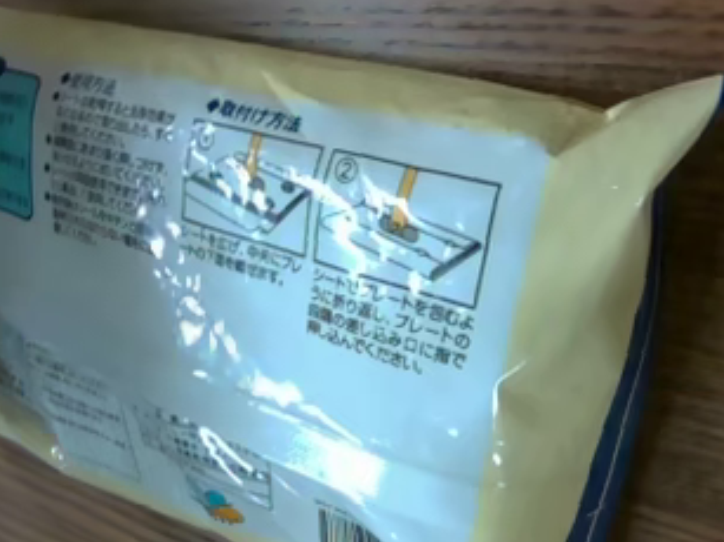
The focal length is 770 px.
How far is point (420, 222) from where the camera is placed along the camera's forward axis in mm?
129

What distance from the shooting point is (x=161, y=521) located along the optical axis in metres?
0.233

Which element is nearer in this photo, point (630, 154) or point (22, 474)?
point (630, 154)

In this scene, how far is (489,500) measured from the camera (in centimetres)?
13.5

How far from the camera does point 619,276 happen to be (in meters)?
0.116

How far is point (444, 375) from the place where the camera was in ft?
0.437

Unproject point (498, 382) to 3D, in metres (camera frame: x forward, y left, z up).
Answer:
(0.128, -0.023, -0.019)

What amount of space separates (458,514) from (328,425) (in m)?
0.030

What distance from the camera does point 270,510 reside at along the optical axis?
0.553 feet

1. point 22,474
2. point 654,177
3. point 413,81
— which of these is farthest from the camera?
point 22,474

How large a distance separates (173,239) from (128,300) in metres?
0.022

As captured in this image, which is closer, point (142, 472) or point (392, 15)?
point (392, 15)

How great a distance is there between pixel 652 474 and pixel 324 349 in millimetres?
67

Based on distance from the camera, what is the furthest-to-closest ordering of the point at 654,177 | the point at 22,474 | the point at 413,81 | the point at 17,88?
the point at 22,474 > the point at 17,88 > the point at 413,81 > the point at 654,177

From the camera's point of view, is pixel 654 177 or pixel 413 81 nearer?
pixel 654 177

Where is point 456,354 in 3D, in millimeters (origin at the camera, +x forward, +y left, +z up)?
(131, -16, -15)

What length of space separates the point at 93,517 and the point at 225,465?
11.0cm

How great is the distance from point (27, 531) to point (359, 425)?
0.642 feet

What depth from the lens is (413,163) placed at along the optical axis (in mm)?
128

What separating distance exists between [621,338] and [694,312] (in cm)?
2.0

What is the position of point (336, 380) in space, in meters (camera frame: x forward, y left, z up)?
(0.146, 0.005, -0.021)

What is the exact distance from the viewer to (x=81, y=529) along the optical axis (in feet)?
0.848

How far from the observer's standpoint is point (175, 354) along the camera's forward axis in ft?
0.551
